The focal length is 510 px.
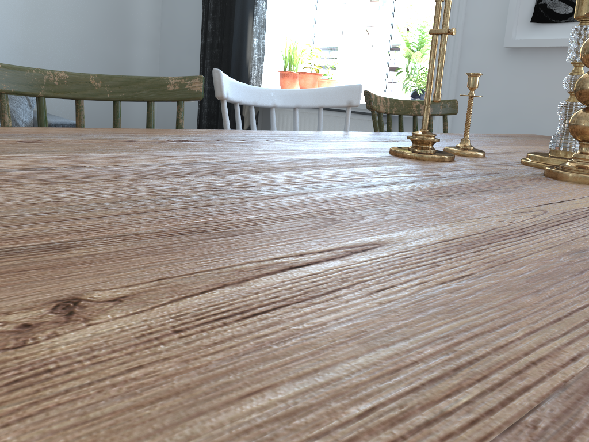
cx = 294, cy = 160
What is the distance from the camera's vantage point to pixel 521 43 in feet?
7.13

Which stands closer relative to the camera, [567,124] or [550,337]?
[550,337]

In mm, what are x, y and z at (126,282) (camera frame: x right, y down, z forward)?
(-81, 58, 243)

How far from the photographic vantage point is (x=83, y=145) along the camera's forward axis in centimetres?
68

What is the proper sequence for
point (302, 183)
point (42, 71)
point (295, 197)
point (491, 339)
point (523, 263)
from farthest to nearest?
point (42, 71)
point (302, 183)
point (295, 197)
point (523, 263)
point (491, 339)

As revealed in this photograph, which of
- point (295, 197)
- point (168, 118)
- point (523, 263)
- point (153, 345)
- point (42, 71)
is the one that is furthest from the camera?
point (168, 118)

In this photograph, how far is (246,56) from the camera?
3560 mm

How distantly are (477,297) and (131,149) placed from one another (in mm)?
537

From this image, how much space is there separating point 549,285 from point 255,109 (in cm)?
327

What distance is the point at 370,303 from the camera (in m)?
0.24

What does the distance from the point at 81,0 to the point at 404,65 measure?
2841mm

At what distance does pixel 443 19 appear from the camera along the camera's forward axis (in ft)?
2.81

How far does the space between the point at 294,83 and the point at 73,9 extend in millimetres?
2092

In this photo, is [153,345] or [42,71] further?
[42,71]

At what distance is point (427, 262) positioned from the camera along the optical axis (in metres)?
0.31

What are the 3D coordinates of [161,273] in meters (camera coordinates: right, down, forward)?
(-0.07, 0.06, 0.26)

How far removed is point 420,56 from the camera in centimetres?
291

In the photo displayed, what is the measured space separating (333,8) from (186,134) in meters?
3.08

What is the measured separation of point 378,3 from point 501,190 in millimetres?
3045

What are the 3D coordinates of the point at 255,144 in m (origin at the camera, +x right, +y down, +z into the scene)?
(-0.07, -0.03, 0.87)

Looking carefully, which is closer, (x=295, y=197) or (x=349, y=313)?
(x=349, y=313)

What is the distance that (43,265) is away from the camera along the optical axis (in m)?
0.26

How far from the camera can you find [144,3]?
468cm
